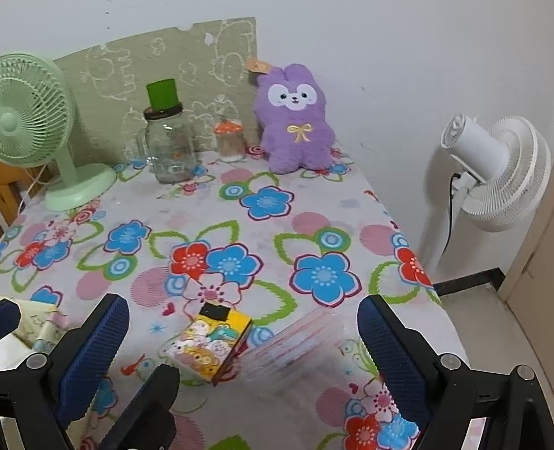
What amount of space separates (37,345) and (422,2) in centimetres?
84.9

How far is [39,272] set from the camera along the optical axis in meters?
0.35

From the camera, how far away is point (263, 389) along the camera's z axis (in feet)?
0.78

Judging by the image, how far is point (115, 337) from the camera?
0.09m

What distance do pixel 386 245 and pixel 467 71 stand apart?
1.920 ft

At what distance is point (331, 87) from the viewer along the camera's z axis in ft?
1.98

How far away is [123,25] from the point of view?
45.7 cm

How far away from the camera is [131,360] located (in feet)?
0.84

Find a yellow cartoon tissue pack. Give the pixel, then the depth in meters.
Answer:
[208,345], 0.248 meters

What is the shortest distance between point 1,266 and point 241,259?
0.42 m

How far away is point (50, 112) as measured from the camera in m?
0.35

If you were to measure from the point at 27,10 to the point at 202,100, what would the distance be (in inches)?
19.27

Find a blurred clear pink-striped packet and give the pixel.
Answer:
(294, 352)

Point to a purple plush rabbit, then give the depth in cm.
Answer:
[297,121], 51.2 cm

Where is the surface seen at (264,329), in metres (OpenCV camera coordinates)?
(-0.011, 0.104, 0.288)

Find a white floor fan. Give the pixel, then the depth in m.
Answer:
(491, 173), 0.549 m

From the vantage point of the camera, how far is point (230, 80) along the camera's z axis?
571 millimetres

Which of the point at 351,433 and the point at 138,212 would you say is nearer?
the point at 351,433

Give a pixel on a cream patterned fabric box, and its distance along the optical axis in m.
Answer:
[32,321], 0.193 m

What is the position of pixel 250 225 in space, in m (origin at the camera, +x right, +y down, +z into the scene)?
(-0.037, 0.000, 0.425)

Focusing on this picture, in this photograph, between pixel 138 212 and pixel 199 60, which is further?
pixel 199 60

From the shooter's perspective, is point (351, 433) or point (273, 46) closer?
point (351, 433)
